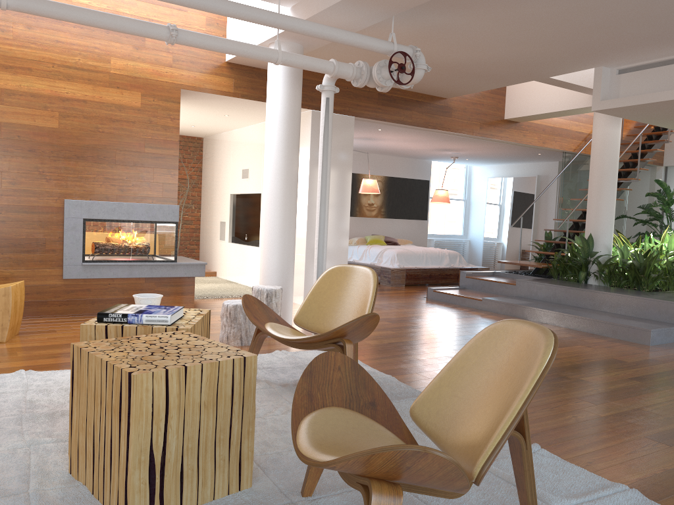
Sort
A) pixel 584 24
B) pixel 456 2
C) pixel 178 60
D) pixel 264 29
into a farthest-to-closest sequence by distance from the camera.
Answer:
pixel 178 60, pixel 264 29, pixel 584 24, pixel 456 2

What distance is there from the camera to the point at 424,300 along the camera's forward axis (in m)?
7.80

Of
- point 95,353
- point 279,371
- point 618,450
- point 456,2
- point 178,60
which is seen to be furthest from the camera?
point 178,60

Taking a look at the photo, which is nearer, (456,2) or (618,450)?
(618,450)

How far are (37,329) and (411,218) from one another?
8.53 m

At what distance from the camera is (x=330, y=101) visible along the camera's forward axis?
193 inches

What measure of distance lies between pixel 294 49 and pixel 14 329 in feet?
10.9

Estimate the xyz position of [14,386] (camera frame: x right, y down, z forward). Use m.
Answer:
(-1.83, 0.76, 3.32)

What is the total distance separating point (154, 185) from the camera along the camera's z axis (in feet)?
19.1

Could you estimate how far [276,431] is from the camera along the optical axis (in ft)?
9.28

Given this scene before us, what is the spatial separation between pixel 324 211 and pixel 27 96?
9.26 ft

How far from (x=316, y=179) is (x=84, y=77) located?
8.66ft

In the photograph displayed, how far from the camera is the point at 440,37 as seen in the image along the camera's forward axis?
5.23 m

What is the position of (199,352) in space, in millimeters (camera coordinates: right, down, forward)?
(-520, 378, 2211)

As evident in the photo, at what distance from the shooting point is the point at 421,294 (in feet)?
27.6

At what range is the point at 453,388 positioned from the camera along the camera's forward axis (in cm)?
204

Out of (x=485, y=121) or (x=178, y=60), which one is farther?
(x=485, y=121)

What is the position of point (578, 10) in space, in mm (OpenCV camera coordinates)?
(1835, -1840, 4427)

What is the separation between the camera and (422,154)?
37.0 feet

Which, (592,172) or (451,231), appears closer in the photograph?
(592,172)

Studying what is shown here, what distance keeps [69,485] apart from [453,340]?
3657mm

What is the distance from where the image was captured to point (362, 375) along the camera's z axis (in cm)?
221

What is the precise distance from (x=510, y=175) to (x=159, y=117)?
8.59m
